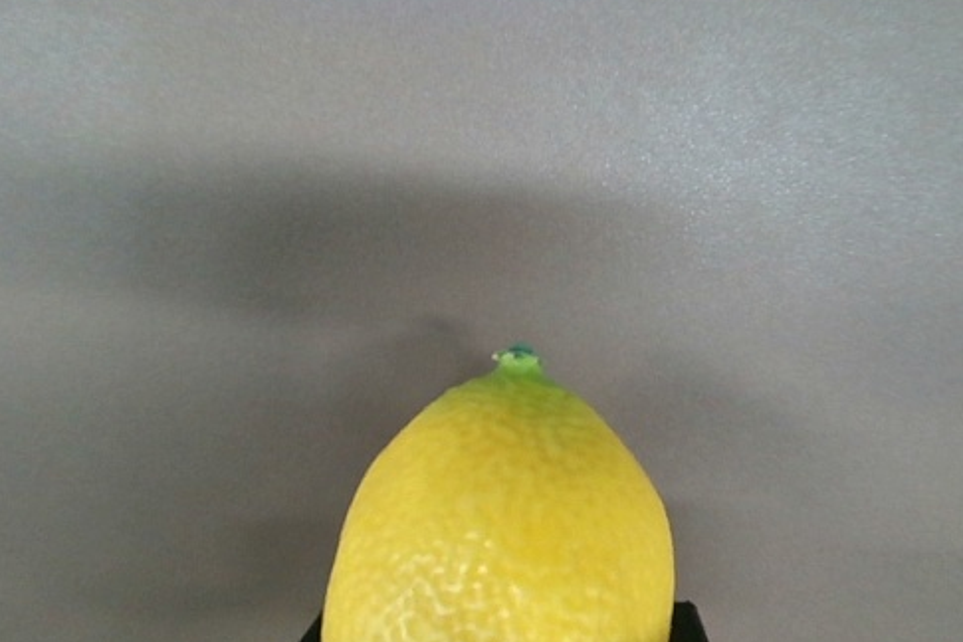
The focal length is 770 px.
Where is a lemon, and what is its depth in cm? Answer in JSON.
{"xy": [500, 593], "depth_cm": 10.9}
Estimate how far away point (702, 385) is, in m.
0.192
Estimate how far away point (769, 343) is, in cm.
19.0
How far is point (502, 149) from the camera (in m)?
0.181
